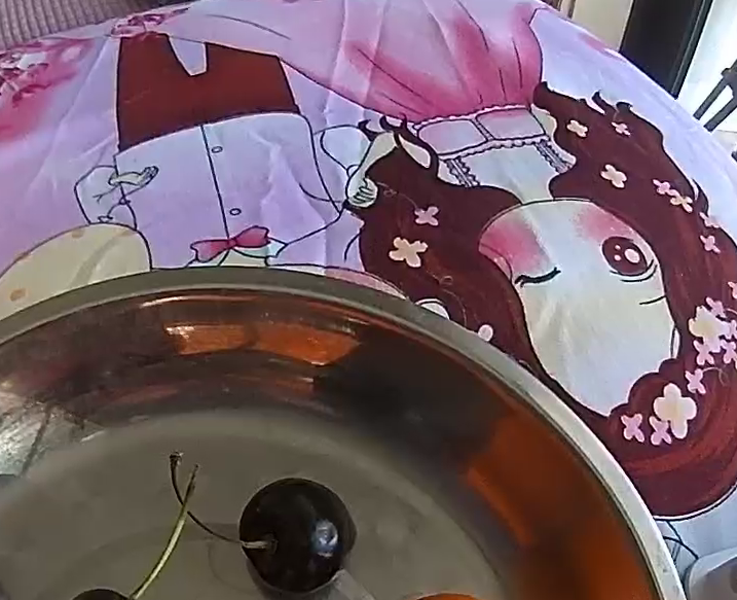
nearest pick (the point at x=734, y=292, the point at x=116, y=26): point at x=734, y=292
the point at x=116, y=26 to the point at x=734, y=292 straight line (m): 0.345
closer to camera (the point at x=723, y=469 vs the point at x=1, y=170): point at x=723, y=469
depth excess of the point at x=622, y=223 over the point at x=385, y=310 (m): 0.075
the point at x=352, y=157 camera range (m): 0.253
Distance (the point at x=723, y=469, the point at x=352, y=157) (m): 0.177
